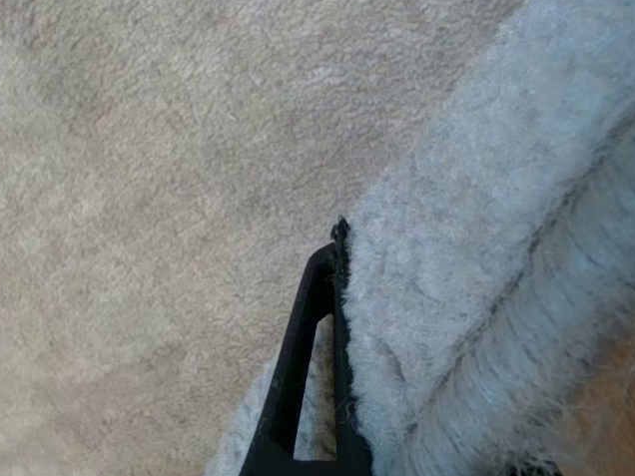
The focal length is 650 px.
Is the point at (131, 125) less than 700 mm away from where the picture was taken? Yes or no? yes
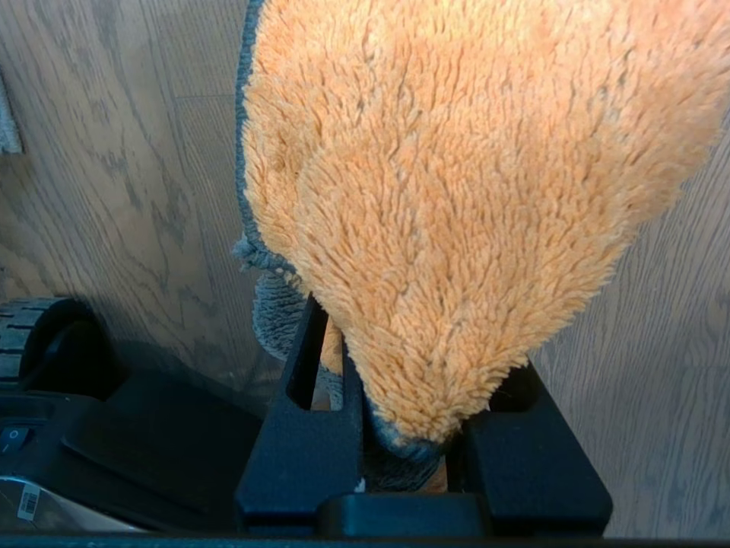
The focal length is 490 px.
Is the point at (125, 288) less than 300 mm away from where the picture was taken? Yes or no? no
